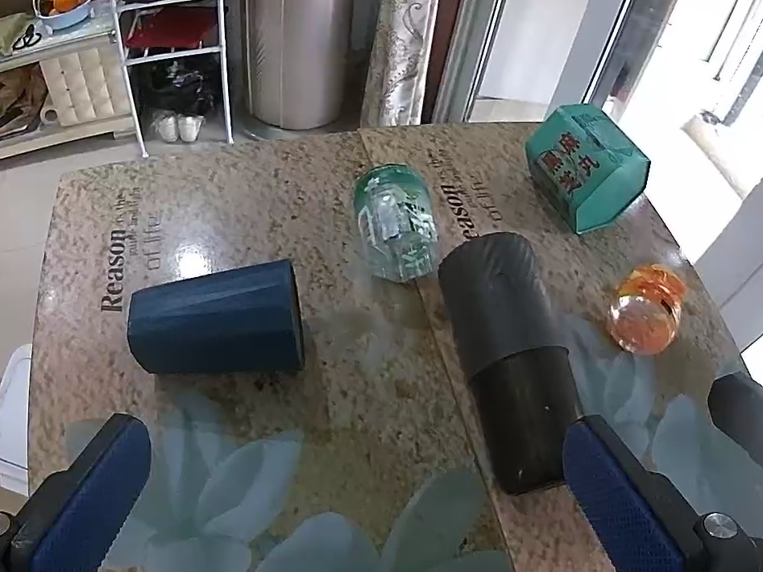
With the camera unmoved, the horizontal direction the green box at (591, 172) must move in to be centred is left.
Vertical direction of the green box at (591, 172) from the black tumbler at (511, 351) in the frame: up
